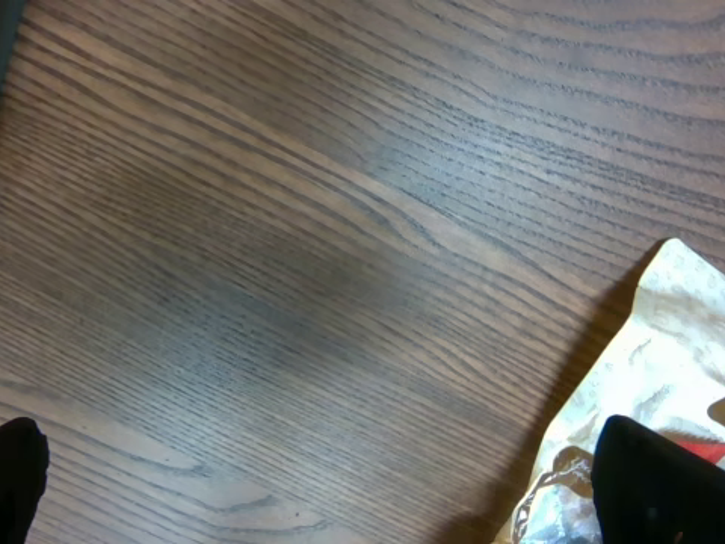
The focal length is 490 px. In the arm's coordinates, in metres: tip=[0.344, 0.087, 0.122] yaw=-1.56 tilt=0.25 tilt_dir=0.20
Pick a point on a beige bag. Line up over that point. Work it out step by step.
Beige bag: pixel (686, 375)
Where the gripper would land: (316, 290)
Offset right in the image: about 0.146 m
Offset up in the image: about -0.024 m
Image right, in the arm's axes = (cos(yaw), sin(yaw)) = (cos(-1.56), sin(-1.56)) = (0.011, -1.000)
Image up, in the arm's axes = (-sin(yaw), cos(yaw)) = (1.000, 0.011)
Move = offset right * image right + offset up * image up = 0.146 * (0.011, -1.000) + (-0.024) * (1.000, 0.011) = (-0.022, -0.146) m
New position = tip + move = (0.344, 0.087) + (-0.022, -0.146) = (0.322, -0.059) m
Distance to move = sqrt((-0.022)^2 + (-0.146)^2) = 0.148 m
Lined up already (within 0.02 m)? 0.148 >= 0.02, so no
